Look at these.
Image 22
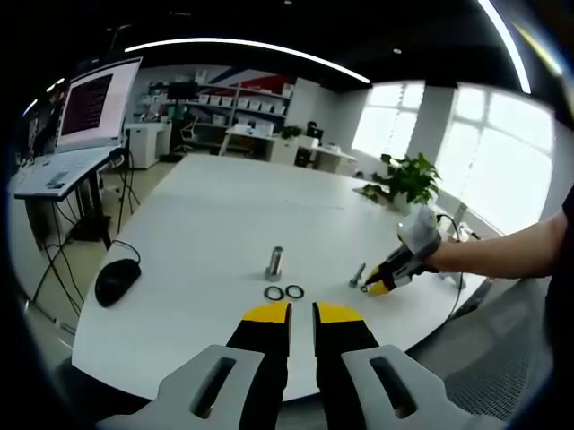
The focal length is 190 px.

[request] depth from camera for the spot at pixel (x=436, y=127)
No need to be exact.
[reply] The camera sees the spot at pixel (x=436, y=127) at a depth of 2.01m.
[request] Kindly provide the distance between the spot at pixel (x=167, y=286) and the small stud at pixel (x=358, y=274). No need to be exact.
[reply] A straight line from the spot at pixel (x=167, y=286) to the small stud at pixel (x=358, y=274) would be 0.36m long.
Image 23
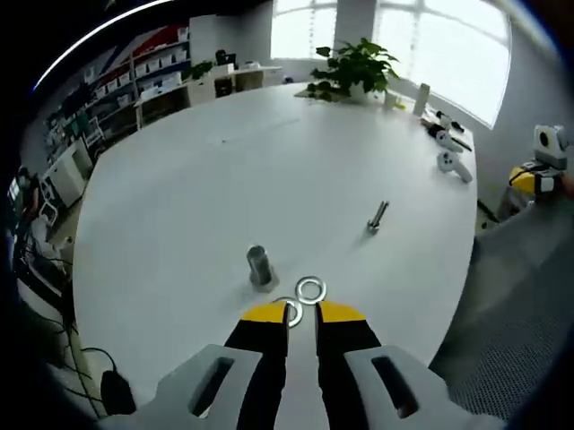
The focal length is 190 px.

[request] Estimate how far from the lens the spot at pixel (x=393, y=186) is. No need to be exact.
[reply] The camera depth at the spot at pixel (x=393, y=186) is 0.35m.
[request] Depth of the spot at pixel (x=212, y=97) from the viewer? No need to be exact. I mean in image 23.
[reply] From the lens, the spot at pixel (x=212, y=97) is about 2.19m away.
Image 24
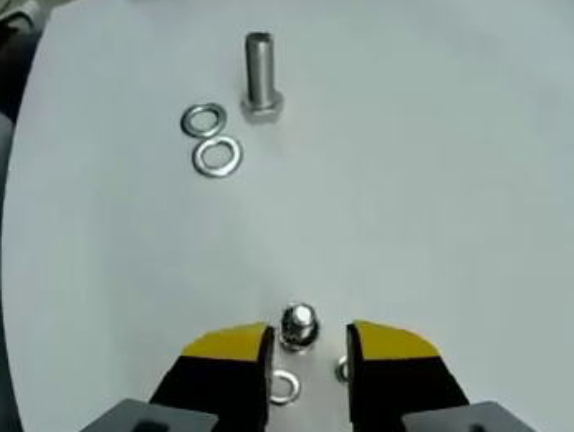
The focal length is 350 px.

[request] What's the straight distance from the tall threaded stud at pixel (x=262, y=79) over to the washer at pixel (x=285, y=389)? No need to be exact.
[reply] A straight line from the tall threaded stud at pixel (x=262, y=79) to the washer at pixel (x=285, y=389) would be 0.20m long.
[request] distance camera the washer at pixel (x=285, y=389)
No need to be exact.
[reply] The z-distance from the camera to the washer at pixel (x=285, y=389) is 0.17m.
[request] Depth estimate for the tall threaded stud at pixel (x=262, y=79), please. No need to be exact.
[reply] The tall threaded stud at pixel (x=262, y=79) has a depth from the camera of 0.23m.
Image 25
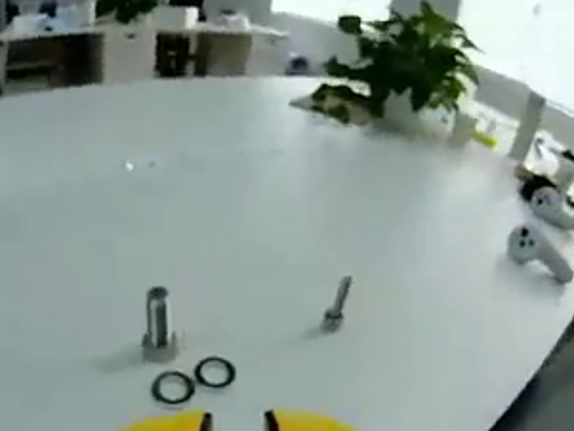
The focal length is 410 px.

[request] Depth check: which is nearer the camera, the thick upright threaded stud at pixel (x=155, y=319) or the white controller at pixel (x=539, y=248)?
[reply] Between the thick upright threaded stud at pixel (x=155, y=319) and the white controller at pixel (x=539, y=248), the one that comes first in depth is the thick upright threaded stud.
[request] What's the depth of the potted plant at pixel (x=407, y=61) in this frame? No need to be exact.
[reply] The distance between the lens and the potted plant at pixel (x=407, y=61) is 0.90m.
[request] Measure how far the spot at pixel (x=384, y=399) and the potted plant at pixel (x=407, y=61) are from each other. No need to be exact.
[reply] Between the spot at pixel (x=384, y=399) and the potted plant at pixel (x=407, y=61), the distance is 0.81m.
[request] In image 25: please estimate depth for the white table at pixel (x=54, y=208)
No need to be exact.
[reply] In camera coordinates, the white table at pixel (x=54, y=208) has a depth of 0.48m.
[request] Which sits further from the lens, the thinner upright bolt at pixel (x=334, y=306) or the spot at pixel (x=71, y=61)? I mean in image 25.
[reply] For the spot at pixel (x=71, y=61) versus the thinner upright bolt at pixel (x=334, y=306), the deeper object is the spot at pixel (x=71, y=61).
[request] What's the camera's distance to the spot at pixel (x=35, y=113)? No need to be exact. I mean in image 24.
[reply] The camera sees the spot at pixel (x=35, y=113) at a depth of 0.26m.
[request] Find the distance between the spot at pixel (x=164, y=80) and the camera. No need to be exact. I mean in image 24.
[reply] The range from the camera to the spot at pixel (x=164, y=80) is 0.28m.
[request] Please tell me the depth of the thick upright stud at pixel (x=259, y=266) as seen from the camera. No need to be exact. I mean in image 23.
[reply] The thick upright stud at pixel (x=259, y=266) is at a depth of 0.17m.
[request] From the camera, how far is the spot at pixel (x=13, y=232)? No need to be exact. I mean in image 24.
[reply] Measured from the camera, the spot at pixel (x=13, y=232) is 0.20m away.
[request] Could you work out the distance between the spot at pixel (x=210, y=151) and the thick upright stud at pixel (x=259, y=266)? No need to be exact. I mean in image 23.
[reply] Measured in 3D, the distance from the spot at pixel (x=210, y=151) to the thick upright stud at pixel (x=259, y=266) is 0.36m.
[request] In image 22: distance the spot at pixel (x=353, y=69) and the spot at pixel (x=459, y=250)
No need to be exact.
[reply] Measured in 3D, the distance from the spot at pixel (x=353, y=69) to the spot at pixel (x=459, y=250) is 5.12m.
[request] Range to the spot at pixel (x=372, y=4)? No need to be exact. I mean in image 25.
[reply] The spot at pixel (x=372, y=4) lies at roughly 2.94m from the camera.
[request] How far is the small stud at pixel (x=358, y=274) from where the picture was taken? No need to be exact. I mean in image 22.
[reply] The small stud at pixel (x=358, y=274) has a depth from the camera of 0.36m.
